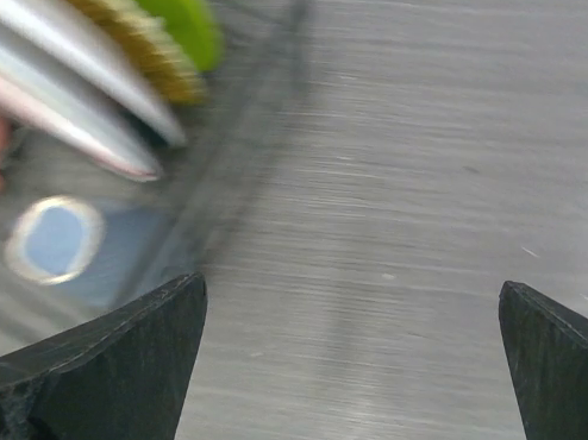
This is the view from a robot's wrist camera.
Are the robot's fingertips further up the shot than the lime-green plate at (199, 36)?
no
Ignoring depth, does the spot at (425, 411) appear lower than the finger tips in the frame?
yes
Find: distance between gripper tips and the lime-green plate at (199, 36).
23.8cm
